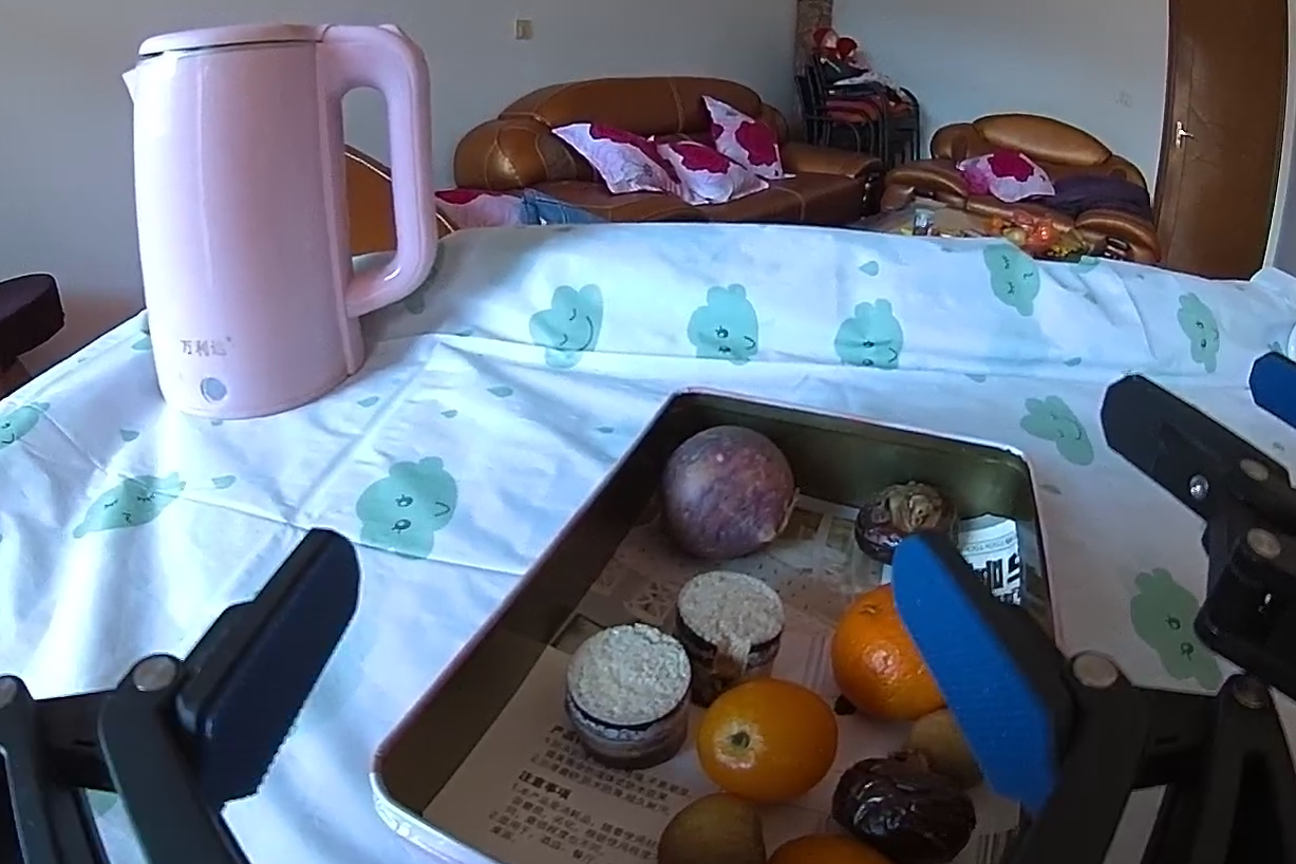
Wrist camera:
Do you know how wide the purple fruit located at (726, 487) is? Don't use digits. forty-eight millimetres
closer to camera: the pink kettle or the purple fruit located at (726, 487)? the purple fruit
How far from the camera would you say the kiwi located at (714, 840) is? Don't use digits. one hundred sixteen millimetres
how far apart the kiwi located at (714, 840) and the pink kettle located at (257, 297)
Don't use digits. three hundred twenty-seven millimetres
